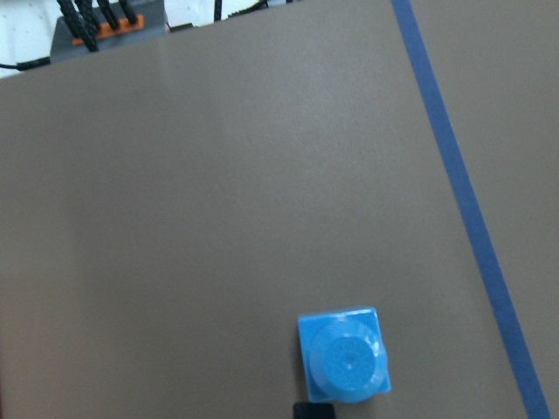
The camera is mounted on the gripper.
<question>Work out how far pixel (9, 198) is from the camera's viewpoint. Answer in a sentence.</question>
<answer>That's 21.9 centimetres.</answer>
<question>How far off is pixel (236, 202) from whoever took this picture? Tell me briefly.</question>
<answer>21.3 centimetres from the camera.</answer>
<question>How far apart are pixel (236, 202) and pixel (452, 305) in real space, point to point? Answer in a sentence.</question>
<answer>My estimate is 11.9 centimetres.</answer>
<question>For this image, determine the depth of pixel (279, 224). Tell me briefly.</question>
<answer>Roughly 20.9 centimetres.</answer>
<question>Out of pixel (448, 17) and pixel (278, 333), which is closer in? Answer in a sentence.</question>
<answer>Pixel (278, 333) is nearer.</answer>
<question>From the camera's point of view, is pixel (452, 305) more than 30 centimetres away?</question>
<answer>no</answer>
